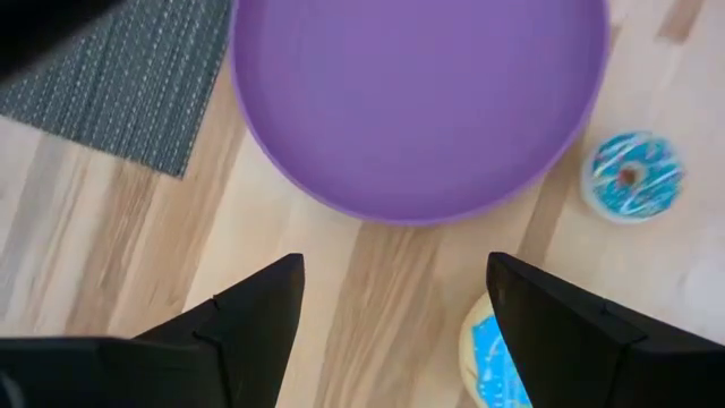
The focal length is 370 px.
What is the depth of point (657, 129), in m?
0.203
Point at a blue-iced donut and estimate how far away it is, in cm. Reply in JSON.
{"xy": [632, 173], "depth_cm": 19.0}
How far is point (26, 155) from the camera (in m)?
0.238
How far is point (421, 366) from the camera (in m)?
0.220
